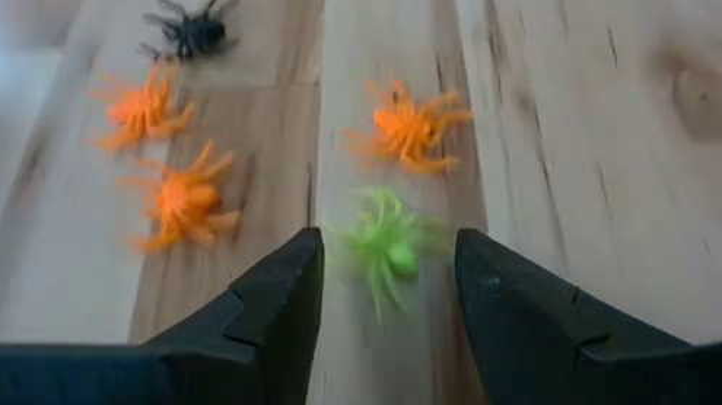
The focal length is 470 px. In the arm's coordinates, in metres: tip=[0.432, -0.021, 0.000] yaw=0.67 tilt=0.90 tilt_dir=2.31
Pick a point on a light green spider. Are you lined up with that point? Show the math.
Light green spider: at (384, 244)
Going straight down, the gripper lands at: (395, 264)
Offset right in the picture: about -0.002 m
Offset up in the picture: about 0.005 m
Picture right, in the arm's axes = (cos(yaw), sin(yaw)) = (cos(0.67), sin(0.67)) = (0.784, 0.621)
Picture up, in the arm's axes = (-sin(yaw), cos(yaw)) = (-0.621, 0.784)
Move = offset right * picture right + offset up * picture up = -0.002 * (0.784, 0.621) + 0.005 * (-0.621, 0.784) = (-0.005, 0.003) m
Target = tip + move = (0.432, -0.021) + (-0.005, 0.003) = (0.427, -0.018) m
Distance to move = sqrt((-0.005)^2 + 0.003^2) = 0.006 m
Lined up (within 0.02 m)? 0.006 < 0.02, so yes
